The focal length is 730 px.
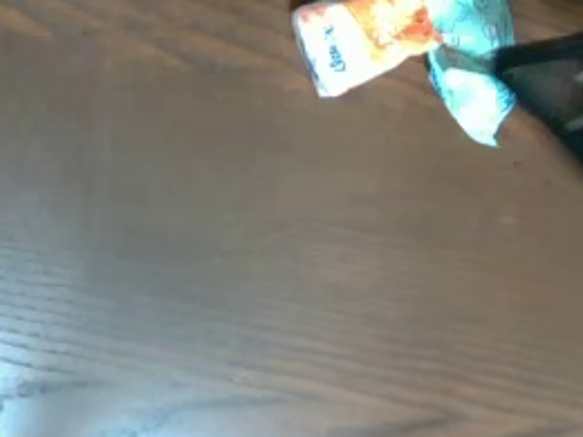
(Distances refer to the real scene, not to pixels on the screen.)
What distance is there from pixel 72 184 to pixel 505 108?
9.86 inches

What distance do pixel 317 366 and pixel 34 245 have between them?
17.9 centimetres

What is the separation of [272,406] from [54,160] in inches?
7.51

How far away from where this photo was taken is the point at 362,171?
0.440 meters

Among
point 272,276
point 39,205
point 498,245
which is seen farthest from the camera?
point 498,245

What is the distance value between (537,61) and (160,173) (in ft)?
0.681

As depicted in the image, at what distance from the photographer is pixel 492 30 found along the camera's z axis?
40.1 centimetres

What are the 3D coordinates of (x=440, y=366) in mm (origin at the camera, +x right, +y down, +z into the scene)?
(92, 91, 466)

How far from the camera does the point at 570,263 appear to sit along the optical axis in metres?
0.481

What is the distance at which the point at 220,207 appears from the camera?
421mm

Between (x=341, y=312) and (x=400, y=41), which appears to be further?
(x=341, y=312)

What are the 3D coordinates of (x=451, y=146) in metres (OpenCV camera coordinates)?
(0.099, -0.045, 0.452)

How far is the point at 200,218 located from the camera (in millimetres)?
419

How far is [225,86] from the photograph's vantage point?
1.357 ft

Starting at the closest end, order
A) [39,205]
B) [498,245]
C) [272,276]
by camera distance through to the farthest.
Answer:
[39,205] → [272,276] → [498,245]

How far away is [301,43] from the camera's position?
0.396 m

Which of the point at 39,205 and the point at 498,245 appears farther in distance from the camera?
the point at 498,245

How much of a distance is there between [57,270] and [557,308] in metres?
0.312

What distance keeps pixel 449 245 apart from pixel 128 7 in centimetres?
23.9

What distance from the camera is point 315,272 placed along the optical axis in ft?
1.441

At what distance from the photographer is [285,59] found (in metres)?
0.420

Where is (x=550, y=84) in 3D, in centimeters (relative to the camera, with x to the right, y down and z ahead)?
(11.7, -6.1, 32.9)

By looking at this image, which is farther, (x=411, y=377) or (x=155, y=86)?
(x=411, y=377)
